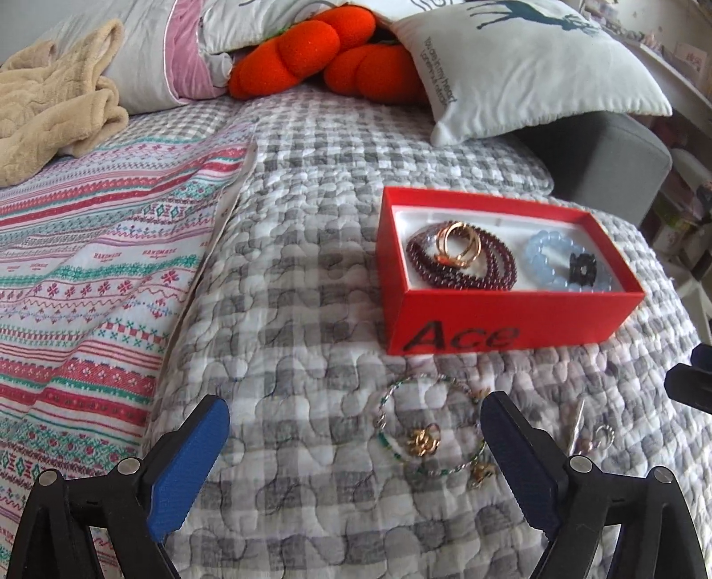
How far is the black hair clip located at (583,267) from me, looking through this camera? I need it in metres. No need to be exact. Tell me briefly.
Roughly 0.18 meters.

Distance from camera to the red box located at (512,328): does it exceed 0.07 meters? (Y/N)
Y

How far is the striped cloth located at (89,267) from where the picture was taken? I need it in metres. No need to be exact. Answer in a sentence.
I'd say 0.28 meters.

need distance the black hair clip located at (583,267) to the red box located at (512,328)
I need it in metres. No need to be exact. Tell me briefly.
About 0.07 meters apart.

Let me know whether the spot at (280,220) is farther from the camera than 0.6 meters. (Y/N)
N

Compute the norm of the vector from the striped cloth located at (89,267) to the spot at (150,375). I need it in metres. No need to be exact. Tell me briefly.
Straight line: 0.18 meters.

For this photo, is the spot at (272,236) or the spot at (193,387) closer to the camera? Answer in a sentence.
Pretty sure it's the spot at (193,387).

